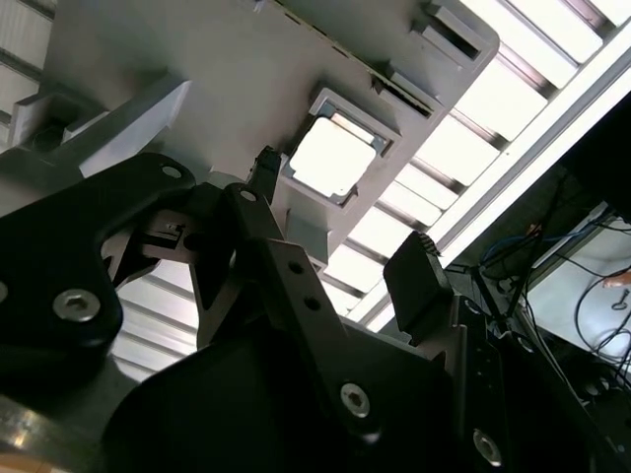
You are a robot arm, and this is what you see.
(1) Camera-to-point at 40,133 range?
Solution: 224 millimeters.
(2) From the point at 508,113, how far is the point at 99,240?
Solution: 249 millimeters.
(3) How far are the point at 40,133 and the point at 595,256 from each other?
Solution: 1398 millimeters.
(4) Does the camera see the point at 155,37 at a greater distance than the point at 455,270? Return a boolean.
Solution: False
